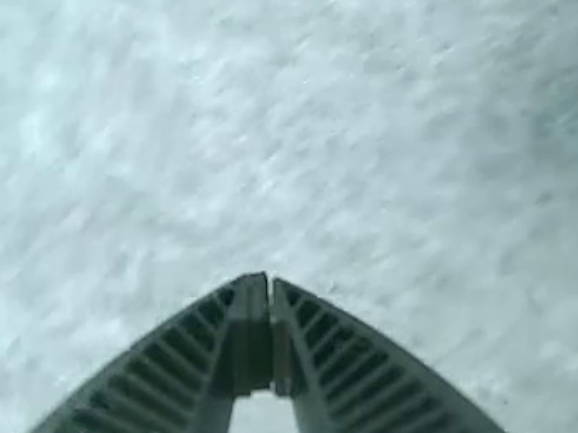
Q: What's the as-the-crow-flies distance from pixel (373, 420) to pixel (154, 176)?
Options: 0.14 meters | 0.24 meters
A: 0.14 meters
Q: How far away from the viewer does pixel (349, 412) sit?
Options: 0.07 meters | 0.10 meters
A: 0.10 meters
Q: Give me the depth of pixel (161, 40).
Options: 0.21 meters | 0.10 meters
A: 0.21 meters
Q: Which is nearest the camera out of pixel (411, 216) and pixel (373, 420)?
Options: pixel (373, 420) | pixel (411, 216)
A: pixel (373, 420)
